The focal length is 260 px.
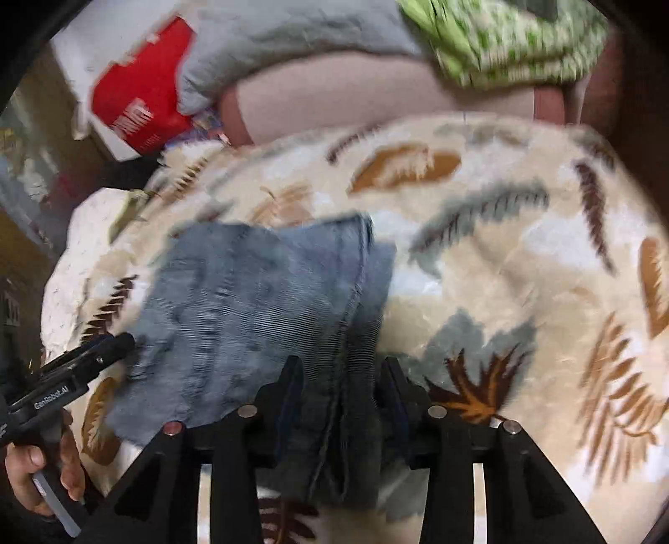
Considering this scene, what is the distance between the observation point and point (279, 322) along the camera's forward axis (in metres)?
0.16

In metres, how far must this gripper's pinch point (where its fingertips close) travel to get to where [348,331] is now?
0.02

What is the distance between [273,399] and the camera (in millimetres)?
80

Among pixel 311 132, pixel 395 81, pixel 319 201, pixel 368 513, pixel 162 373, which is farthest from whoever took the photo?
pixel 311 132

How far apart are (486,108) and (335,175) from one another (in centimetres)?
34.9

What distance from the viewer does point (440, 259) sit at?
198 mm

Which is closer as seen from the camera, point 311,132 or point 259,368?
point 259,368

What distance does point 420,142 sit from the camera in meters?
0.32

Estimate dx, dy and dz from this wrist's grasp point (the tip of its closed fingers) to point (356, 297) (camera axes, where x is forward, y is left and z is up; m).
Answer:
(0.023, -0.010, 0.035)

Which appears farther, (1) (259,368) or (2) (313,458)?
(1) (259,368)

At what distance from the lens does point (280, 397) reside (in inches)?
3.19

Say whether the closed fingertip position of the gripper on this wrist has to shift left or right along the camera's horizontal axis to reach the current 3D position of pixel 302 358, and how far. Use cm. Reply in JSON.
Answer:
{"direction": "left", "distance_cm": 2.1}

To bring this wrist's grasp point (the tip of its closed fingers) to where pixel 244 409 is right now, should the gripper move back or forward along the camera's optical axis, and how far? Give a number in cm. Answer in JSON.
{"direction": "back", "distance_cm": 5.7}

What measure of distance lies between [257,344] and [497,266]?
19.0 cm

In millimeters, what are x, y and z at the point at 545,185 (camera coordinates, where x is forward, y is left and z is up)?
(216, -255, 134)

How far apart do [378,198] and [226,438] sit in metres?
0.26

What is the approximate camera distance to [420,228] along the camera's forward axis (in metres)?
0.22

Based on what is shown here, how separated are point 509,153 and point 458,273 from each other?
24.3 centimetres

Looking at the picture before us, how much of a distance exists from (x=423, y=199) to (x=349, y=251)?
0.458 ft

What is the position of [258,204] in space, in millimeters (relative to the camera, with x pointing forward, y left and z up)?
(315, 106, 119)

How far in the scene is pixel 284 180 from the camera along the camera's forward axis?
1.093 feet

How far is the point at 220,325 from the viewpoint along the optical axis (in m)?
0.16

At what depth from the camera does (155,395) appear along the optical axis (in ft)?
0.47

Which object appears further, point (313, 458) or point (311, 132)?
point (311, 132)

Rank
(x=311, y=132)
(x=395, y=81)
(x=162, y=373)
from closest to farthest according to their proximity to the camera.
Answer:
(x=162, y=373)
(x=395, y=81)
(x=311, y=132)

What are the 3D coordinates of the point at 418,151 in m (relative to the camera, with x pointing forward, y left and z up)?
(0.305, -0.112, 0.199)

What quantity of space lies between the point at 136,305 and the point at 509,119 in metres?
0.71
